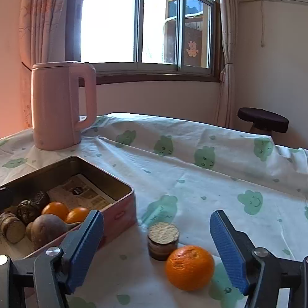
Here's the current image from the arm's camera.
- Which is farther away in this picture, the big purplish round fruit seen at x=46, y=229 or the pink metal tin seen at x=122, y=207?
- Looking at the big purplish round fruit seen at x=46, y=229 and the pink metal tin seen at x=122, y=207, the one further back is the pink metal tin.
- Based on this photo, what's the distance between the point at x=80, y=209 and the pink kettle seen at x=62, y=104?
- The estimated distance from the pink kettle seen at x=62, y=104 to the point at x=80, y=209 is 30.3 cm.
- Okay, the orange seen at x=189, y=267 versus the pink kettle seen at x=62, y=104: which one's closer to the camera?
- In the depth comparison of the orange seen at x=189, y=267 and the pink kettle seen at x=62, y=104, the closer one is the orange.
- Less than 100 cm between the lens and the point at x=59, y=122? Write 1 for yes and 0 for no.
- 1
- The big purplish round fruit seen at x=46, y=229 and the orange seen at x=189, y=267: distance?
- The real-world distance between the big purplish round fruit seen at x=46, y=229 and the orange seen at x=189, y=267 is approximately 13.7 cm.
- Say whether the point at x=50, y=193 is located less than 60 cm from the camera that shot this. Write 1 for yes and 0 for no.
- 1
